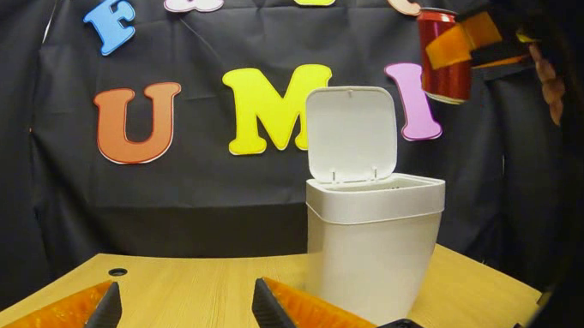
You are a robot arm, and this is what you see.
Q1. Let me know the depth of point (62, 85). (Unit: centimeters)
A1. About 61.2 cm from the camera.

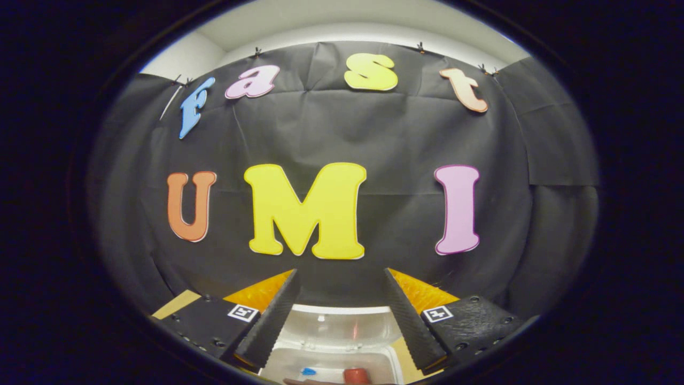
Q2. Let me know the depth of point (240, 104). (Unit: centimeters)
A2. About 45.3 cm from the camera.

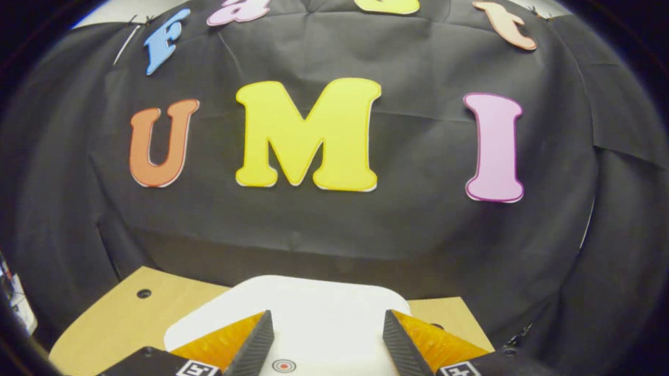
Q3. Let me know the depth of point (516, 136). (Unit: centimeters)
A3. About 42.8 cm from the camera.

